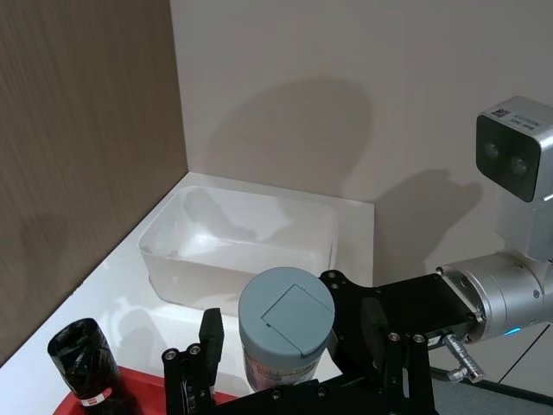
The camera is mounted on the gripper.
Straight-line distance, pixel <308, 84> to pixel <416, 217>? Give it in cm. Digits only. 40.9
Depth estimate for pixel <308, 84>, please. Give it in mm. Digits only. 721
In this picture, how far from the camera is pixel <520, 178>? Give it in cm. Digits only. 17.6
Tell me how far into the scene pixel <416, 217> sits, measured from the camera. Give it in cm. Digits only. 82.6
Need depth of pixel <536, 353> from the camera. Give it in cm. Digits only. 96.7
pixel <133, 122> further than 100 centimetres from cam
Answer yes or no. No.
